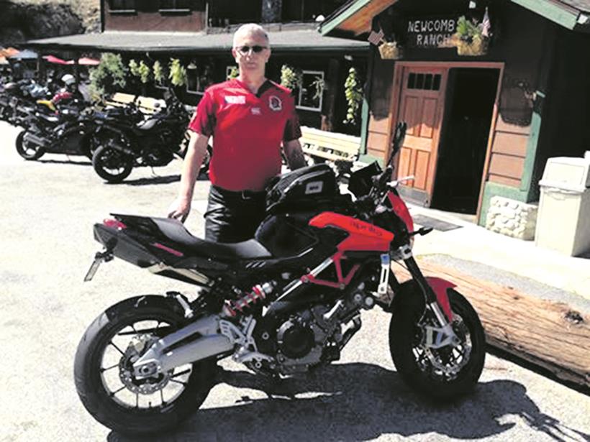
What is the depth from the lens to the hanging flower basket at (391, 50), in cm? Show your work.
Edge pixels: (378, 50), (401, 50)
Physical size parallel to the image plane ~ 35.1 cm
Size in the image = 401 - 378 = 23 px
Focal length ~ 560 px
Distance = focal length * physical size / size in the image = 560 * 35.1 / 23 = 854.6 cm
